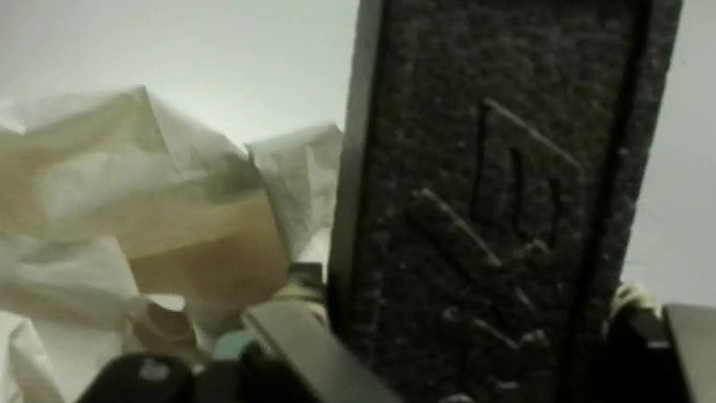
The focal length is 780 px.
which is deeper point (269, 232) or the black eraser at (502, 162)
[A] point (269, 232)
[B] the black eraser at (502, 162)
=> A
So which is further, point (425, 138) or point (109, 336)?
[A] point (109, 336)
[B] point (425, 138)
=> A
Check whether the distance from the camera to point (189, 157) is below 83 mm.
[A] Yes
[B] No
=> B
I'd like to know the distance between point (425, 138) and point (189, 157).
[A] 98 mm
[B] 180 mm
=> A
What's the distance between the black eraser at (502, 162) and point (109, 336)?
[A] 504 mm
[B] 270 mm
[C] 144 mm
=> C
